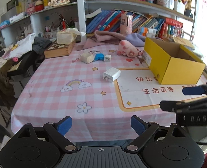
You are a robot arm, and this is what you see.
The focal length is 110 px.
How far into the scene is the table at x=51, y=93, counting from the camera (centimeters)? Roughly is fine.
33 centimeters
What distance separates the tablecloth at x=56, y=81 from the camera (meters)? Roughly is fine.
0.37 meters
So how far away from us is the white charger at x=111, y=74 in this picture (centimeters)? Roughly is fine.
35 centimeters
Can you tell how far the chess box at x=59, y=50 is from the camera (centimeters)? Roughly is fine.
51 centimeters
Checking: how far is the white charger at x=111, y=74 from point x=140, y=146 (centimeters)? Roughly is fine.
30 centimeters
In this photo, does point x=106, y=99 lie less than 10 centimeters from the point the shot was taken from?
No
